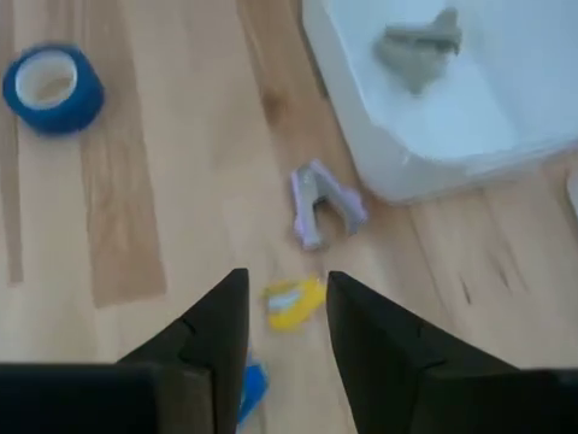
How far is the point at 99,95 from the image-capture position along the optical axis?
27.1 centimetres

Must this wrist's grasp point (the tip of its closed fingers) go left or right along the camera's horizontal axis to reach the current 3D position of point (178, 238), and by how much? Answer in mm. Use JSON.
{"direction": "left", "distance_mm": 72}

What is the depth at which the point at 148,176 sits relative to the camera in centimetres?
26.3

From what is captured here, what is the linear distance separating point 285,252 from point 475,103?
17.6cm

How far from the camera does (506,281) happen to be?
0.845ft

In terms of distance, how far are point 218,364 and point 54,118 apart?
25.4 centimetres

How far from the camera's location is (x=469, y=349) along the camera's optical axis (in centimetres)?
6.7

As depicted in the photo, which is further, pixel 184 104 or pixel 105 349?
pixel 184 104

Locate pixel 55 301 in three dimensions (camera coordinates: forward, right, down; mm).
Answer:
(233, -146, 53)

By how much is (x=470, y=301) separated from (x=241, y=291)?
0.206m

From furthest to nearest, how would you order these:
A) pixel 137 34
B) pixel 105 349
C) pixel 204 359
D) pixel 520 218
pixel 137 34
pixel 520 218
pixel 105 349
pixel 204 359

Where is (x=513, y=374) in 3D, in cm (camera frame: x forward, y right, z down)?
(4.2, 2.3, 1.6)

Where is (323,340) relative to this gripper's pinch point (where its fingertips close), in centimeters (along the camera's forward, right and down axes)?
(12.9, 2.0, 5.5)

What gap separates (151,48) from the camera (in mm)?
296

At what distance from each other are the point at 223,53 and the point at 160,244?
0.154 metres

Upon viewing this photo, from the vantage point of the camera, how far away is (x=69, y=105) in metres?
0.251

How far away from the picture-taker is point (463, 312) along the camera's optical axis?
9.84 inches

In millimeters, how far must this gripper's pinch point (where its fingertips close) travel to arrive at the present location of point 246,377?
125

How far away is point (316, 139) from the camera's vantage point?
0.281 meters

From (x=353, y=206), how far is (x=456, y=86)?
0.130 metres

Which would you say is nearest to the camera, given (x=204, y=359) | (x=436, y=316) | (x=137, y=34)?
(x=204, y=359)

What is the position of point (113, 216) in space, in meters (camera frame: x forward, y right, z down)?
(0.252, -0.117, 0.000)

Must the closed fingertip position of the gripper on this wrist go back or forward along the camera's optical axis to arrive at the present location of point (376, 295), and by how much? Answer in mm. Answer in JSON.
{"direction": "back", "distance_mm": 21}

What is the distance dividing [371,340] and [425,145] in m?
0.233

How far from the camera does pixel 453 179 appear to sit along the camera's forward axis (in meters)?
0.229

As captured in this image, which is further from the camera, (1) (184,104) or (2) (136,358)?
(1) (184,104)

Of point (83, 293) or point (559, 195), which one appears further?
point (559, 195)
